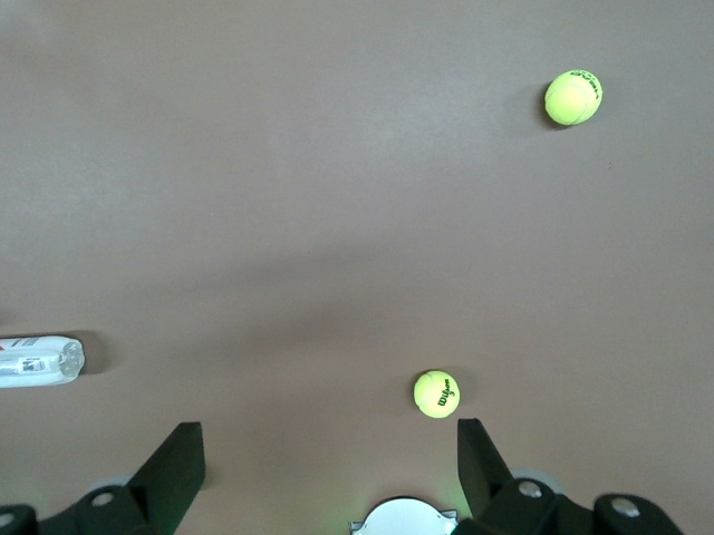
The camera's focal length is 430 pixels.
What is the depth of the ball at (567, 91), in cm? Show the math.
Actual span ≈ 6.6 cm
Opposite edges: (555, 79), (591, 115)
Span in pixels = √((591 - 555)² + (115 - 79)²) = 51 px
Distance = focal length · actual span / span in pixels = 430 · 6.6 / 51 = 55.6 cm
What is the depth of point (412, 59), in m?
0.589
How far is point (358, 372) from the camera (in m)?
0.689
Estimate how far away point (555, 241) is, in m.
0.634
